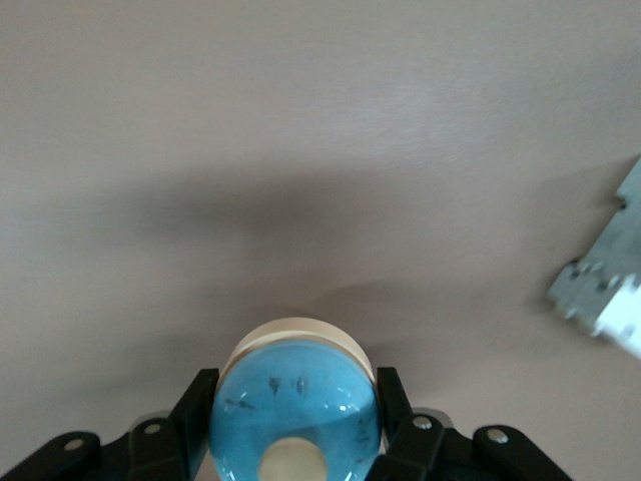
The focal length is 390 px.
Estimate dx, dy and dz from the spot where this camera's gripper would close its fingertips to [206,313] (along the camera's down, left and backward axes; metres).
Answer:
(-0.027, 0.043, -0.017)

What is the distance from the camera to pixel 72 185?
0.559ft

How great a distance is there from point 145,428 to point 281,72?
13.7 centimetres

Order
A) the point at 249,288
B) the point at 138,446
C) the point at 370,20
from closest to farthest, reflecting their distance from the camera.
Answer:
the point at 138,446, the point at 370,20, the point at 249,288

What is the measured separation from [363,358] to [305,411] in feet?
0.112

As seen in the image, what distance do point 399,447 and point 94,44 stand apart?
0.610 feet

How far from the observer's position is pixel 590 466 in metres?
0.191

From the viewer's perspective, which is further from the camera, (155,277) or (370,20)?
(155,277)

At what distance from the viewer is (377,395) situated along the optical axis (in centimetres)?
13.0

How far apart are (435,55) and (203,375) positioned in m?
0.156

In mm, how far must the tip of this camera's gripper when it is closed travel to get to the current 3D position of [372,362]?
39

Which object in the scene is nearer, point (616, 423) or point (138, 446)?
point (138, 446)

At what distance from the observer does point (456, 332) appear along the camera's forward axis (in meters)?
0.179

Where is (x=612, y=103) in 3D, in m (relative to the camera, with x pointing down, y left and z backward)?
(-0.057, -0.120, -0.159)

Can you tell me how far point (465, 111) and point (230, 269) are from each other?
4.81 inches

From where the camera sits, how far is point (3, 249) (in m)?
0.176

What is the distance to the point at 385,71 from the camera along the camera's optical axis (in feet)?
0.520

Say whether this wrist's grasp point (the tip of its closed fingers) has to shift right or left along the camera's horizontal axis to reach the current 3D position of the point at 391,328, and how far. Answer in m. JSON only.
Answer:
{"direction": "right", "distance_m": 0.042}

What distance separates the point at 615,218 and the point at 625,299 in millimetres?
43

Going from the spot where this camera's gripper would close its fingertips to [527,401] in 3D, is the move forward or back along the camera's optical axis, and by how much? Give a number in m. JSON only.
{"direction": "forward", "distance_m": 0.021}

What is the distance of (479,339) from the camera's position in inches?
7.07

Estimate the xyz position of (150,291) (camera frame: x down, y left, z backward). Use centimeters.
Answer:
(2.3, 8.0, -17.9)

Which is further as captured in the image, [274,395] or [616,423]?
[616,423]

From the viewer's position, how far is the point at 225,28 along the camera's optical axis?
156 millimetres

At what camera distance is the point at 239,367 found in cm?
12.6

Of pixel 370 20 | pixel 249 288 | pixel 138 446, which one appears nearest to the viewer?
pixel 138 446

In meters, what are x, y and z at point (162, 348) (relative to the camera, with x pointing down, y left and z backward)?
(0.051, 0.077, -0.184)
